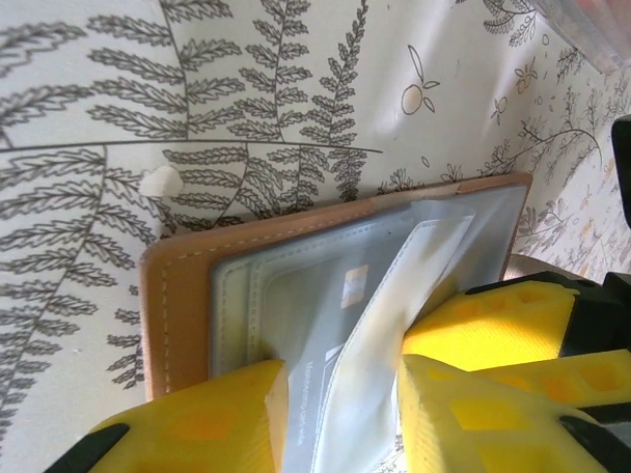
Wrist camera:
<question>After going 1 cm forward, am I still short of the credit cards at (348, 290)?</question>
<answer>Yes.</answer>
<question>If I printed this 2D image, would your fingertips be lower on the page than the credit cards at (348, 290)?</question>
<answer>Yes.</answer>
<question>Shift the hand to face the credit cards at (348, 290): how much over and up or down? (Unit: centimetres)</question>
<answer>0.2 cm right, then 0.9 cm up.</answer>
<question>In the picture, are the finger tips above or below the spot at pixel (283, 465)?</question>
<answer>Above.</answer>
